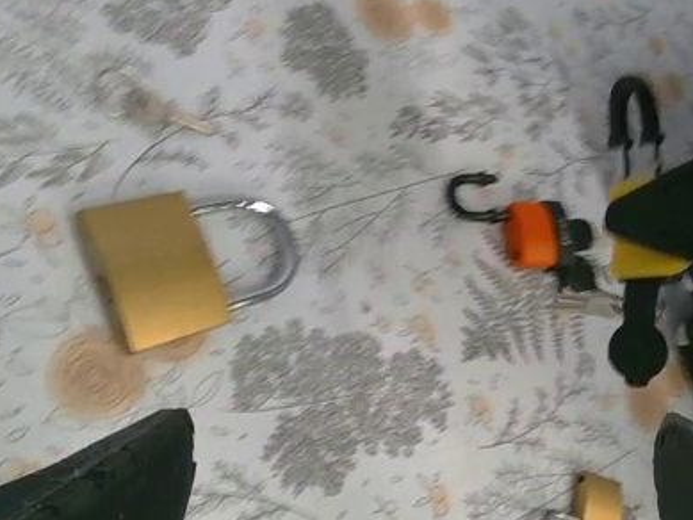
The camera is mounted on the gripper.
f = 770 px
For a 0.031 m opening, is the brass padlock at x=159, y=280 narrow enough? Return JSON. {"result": false}
